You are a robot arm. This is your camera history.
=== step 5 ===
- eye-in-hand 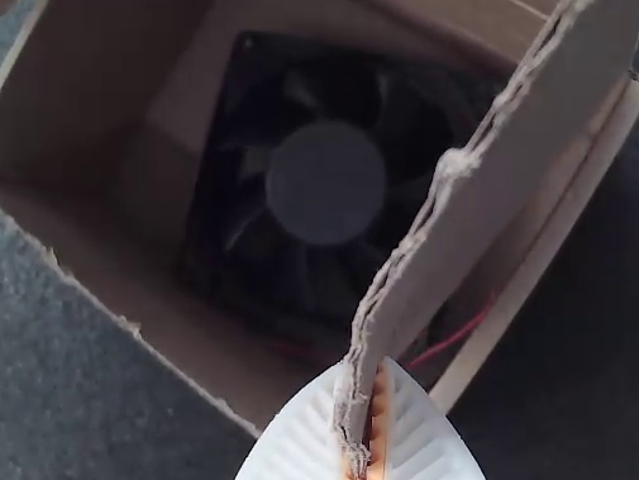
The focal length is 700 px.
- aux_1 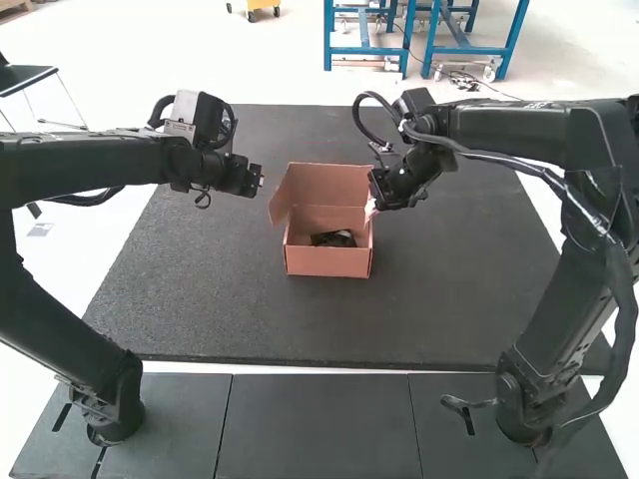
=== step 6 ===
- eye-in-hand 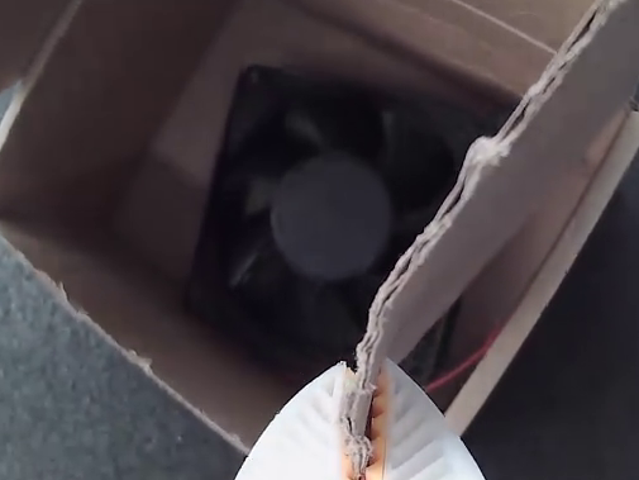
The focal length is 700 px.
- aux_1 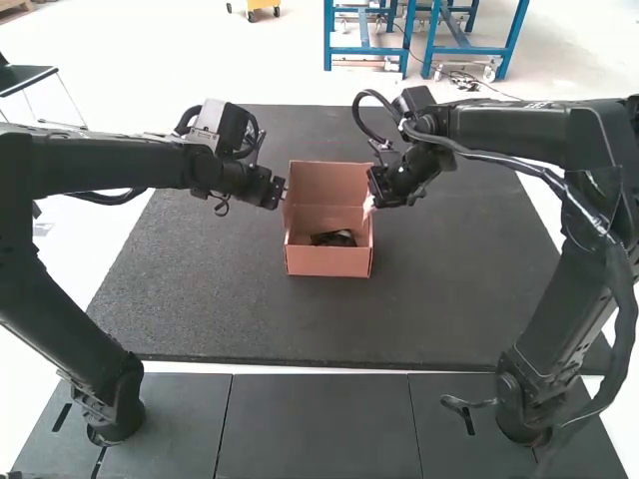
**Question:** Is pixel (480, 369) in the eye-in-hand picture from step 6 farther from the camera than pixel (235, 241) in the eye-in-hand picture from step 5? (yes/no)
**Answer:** No

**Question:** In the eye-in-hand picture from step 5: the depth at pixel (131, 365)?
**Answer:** 0.28 meters

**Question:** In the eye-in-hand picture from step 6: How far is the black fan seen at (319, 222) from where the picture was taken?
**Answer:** 0.22 meters

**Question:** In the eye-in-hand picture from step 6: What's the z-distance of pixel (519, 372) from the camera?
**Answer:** 0.24 meters

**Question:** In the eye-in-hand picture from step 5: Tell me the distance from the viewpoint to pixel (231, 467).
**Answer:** 0.27 meters

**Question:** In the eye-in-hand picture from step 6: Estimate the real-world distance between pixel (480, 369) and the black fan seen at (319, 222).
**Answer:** 0.08 meters

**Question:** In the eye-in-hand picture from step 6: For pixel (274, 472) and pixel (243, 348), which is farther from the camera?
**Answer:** Pixel (243, 348)

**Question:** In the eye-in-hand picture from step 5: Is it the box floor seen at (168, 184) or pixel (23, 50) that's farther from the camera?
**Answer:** The box floor seen at (168, 184)

